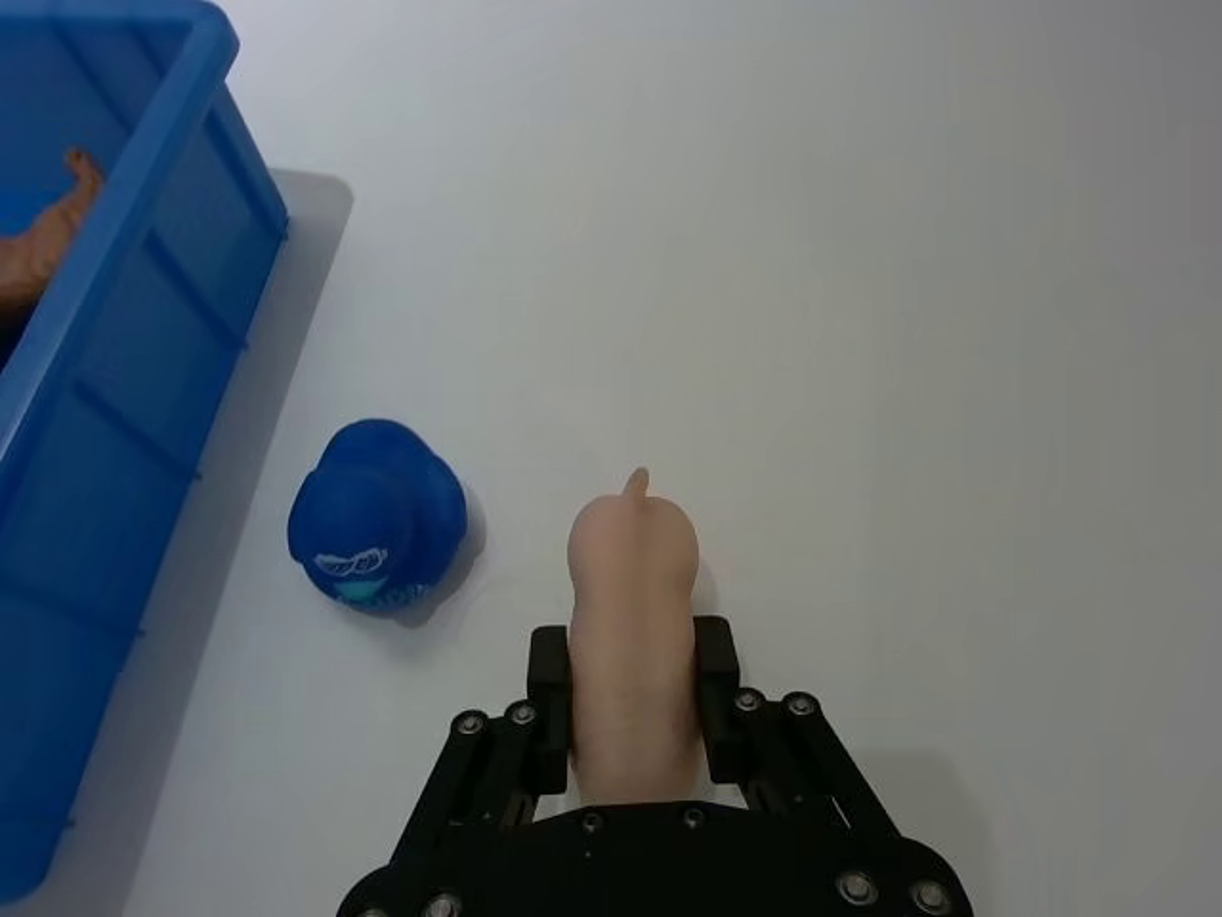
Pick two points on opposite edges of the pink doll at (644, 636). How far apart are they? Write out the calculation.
Real span: about 2.7 cm
Edge pixels: (569, 639), (693, 635)
Apparent span = sqrt((693 - 569)^2 + (639 - 635)^2) = 124 px
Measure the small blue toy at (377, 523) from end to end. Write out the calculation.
Real span: about 4.7 cm
Edge pixels: (329, 597), (429, 447)
Apparent span = sqrt((429 - 329)^2 + (597 - 447)^2) = 180 px
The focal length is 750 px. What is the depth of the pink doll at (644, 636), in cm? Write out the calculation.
Depth = focal length * real span / apparent span = 750 * 2.7 / 124 = 16.3 cm
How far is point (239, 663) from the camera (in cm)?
19.8
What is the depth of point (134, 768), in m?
0.186
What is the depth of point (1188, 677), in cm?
18.9
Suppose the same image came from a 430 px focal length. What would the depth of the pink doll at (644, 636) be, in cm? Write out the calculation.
Depth = focal length * real span / apparent span = 430 * 2.7 / 124 = 9.4 cm
